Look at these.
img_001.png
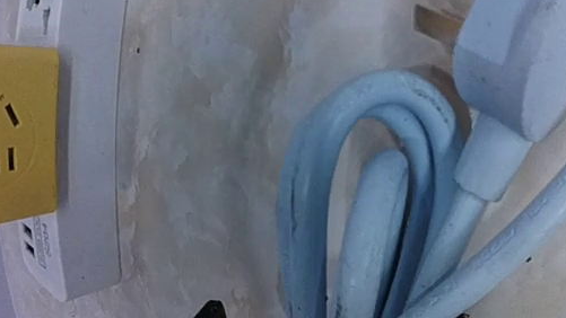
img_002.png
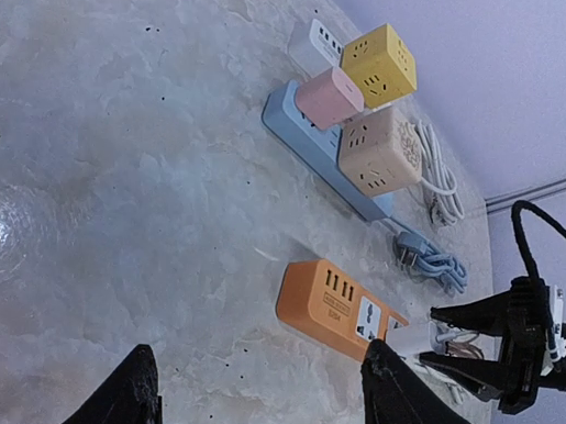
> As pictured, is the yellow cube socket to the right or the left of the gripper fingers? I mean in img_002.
right
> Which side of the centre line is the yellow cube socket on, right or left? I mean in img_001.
left
